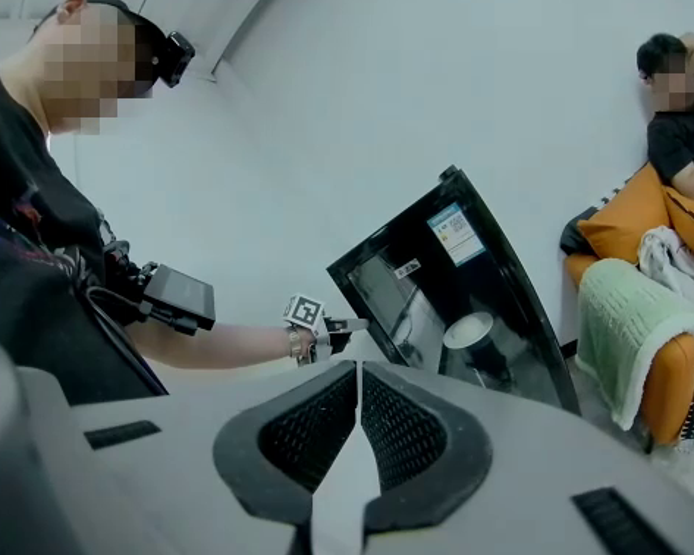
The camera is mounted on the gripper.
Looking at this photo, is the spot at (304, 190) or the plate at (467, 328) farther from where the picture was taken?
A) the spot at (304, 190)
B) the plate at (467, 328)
A
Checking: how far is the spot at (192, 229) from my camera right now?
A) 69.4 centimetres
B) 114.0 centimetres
A
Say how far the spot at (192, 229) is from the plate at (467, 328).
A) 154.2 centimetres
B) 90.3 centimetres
B
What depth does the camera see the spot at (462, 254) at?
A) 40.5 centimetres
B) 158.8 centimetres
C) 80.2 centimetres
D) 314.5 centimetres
A
